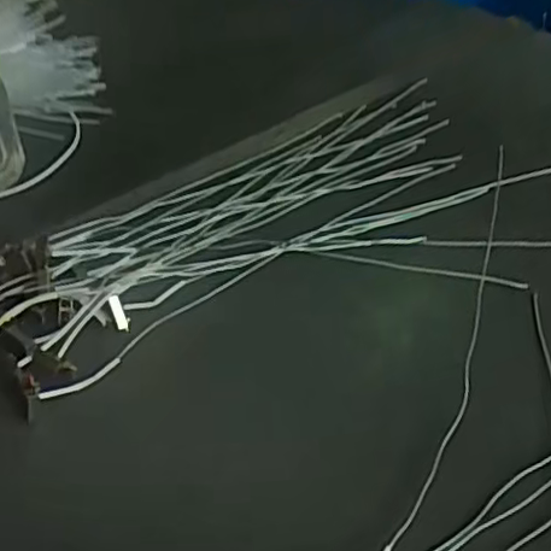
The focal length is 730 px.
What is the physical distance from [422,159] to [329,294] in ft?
0.783

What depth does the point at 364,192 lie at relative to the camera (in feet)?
2.677

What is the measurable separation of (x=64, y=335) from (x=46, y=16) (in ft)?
1.589

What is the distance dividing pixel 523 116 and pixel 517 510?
49.9 cm

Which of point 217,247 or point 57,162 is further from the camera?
point 57,162

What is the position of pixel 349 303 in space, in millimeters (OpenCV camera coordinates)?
(72, 28, 719)

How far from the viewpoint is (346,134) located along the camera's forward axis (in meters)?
0.924

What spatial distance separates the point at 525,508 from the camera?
0.536 metres

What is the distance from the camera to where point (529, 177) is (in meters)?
0.842

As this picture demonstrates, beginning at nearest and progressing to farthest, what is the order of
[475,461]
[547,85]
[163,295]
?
[475,461] → [163,295] → [547,85]

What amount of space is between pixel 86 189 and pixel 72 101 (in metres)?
0.132

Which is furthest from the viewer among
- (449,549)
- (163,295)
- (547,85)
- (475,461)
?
(547,85)

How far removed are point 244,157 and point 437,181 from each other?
0.226 metres

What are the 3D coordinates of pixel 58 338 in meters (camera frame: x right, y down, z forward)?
(-0.195, 0.056, 0.646)

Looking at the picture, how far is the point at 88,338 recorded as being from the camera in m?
0.647

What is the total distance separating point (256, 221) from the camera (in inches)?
30.77

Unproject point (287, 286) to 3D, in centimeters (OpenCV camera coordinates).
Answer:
(1.2, 1.1, 72.4)

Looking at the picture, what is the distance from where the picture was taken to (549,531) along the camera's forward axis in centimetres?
52.3

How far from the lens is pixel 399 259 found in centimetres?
72.6

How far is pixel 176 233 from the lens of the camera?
2.398 ft

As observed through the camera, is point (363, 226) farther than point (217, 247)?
Yes

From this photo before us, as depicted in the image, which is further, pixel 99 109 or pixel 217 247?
pixel 99 109

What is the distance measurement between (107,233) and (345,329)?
255 millimetres
